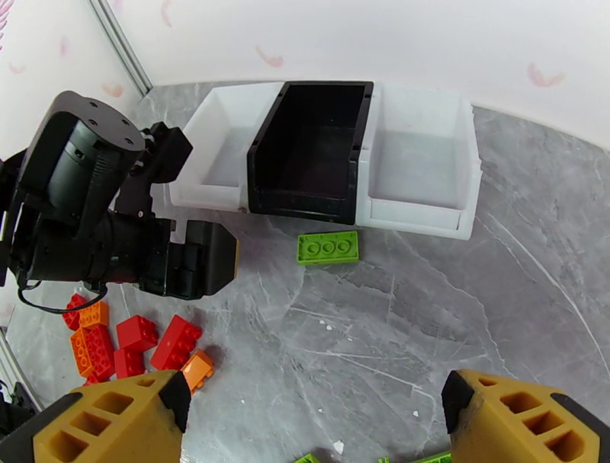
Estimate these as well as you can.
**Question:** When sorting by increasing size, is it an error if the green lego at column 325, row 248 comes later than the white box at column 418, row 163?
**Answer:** yes

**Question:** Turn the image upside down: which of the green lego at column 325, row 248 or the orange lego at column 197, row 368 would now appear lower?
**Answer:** the green lego

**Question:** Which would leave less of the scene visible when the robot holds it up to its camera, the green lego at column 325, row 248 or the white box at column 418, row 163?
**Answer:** the white box

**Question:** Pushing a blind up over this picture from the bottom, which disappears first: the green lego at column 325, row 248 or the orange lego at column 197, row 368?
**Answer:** the orange lego

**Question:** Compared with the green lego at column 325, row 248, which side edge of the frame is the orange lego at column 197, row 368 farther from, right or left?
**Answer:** right

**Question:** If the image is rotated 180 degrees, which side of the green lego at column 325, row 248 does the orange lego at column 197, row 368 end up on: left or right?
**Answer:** right

